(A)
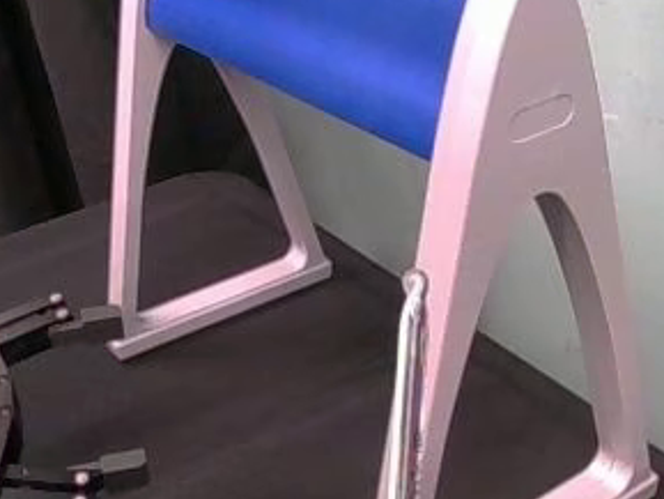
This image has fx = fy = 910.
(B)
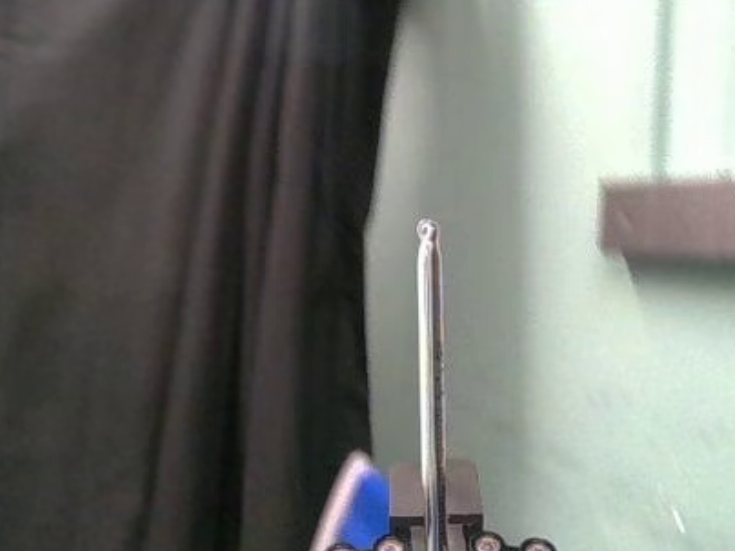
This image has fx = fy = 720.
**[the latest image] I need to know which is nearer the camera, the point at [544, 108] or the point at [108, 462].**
the point at [544, 108]

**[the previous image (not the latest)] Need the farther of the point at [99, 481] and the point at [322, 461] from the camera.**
the point at [322, 461]

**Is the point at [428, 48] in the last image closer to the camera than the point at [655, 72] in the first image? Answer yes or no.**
no

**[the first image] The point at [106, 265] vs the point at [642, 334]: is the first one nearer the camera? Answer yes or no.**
yes

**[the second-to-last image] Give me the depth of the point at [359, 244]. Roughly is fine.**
126 cm

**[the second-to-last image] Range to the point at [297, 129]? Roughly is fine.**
130 cm

